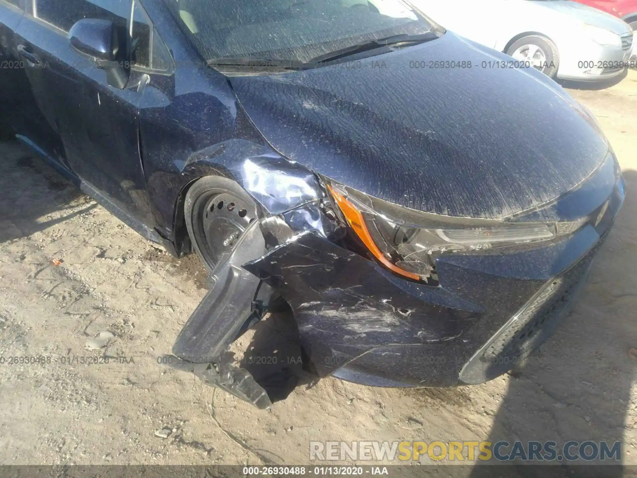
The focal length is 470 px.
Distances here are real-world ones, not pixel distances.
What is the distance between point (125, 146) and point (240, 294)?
108 centimetres

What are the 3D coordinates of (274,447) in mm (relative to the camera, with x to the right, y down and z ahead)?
(-191, 902, 2039)

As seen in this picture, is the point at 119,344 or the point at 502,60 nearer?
the point at 119,344

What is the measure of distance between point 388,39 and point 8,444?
2.79m

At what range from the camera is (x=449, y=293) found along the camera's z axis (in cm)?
170

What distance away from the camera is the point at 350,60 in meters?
2.45

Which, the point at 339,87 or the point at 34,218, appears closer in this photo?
the point at 339,87

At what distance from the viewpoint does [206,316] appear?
2.01 meters

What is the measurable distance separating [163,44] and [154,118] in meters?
0.34

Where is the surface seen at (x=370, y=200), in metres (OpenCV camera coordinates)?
(0.19, -0.14, 1.74)

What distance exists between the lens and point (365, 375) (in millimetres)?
1916

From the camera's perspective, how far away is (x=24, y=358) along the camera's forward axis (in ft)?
7.79

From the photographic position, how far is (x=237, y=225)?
7.29ft

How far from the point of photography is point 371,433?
2109mm

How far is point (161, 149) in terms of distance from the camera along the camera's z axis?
223 cm

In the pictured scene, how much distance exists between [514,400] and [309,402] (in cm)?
98

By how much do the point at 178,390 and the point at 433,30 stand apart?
8.88ft

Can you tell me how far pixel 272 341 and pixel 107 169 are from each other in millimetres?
1350

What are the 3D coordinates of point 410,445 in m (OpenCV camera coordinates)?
(0.41, 0.91, 2.07)

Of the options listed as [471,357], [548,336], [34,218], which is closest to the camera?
[471,357]

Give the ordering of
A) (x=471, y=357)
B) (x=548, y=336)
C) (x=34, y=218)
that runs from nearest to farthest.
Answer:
(x=471, y=357) → (x=548, y=336) → (x=34, y=218)

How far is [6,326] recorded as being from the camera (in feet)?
8.32

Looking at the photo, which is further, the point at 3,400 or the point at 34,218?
the point at 34,218
